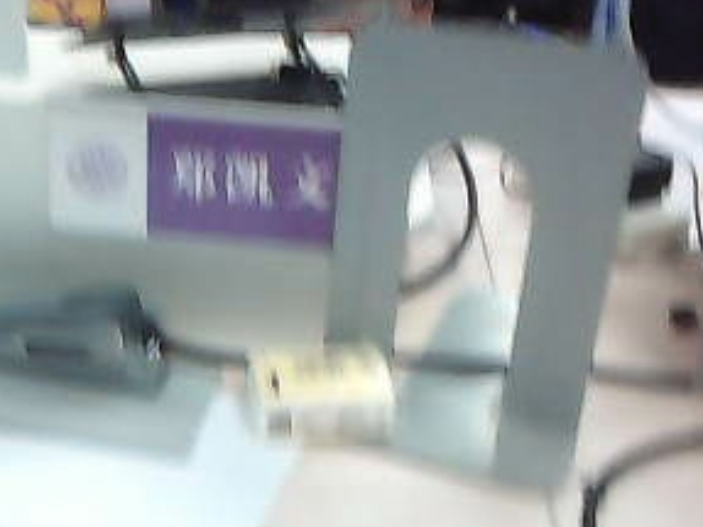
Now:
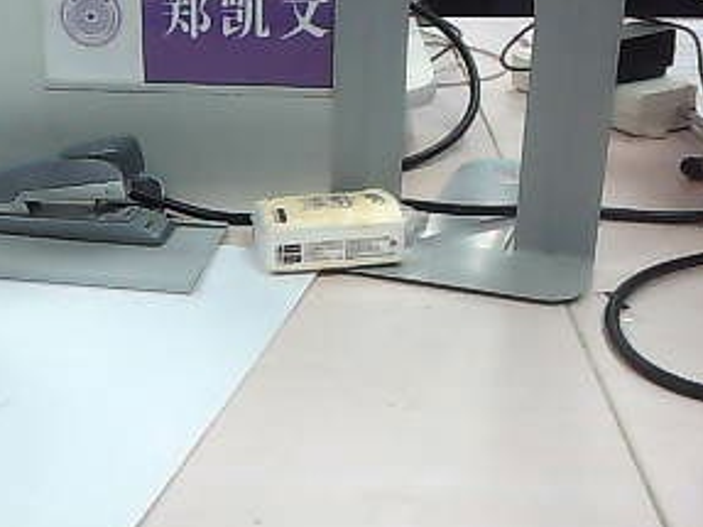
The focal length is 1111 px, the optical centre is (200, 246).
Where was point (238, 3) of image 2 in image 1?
[244, 170]
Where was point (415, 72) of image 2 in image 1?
[415, 200]
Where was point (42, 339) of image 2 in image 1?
[37, 518]
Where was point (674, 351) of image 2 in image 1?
out of view
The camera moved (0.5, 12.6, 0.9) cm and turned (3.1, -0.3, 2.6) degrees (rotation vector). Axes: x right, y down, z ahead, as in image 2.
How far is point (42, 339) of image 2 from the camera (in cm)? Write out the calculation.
Same point in image 1: (37, 518)
Lens distortion: small
With the camera's turn undone = (37, 518) rotated by (-3.1, 0.3, -2.6) degrees = (55, 590)
Disparity in y = 590 - 339 = 251 px
Pixels from centre = 590 - 246 = 344 px
Depth = (focal length * move down - pixels from centre * move ahead) / disparity = (1111 * 12.6 - 344 * 0.9) / 251 = (13998.6 - 309.6) / 251 = 13689 / 251 = 54.5 cm
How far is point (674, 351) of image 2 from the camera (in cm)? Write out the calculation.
Same point in image 1: out of view, so can't triangulate
Depth ~ 52.6 cm
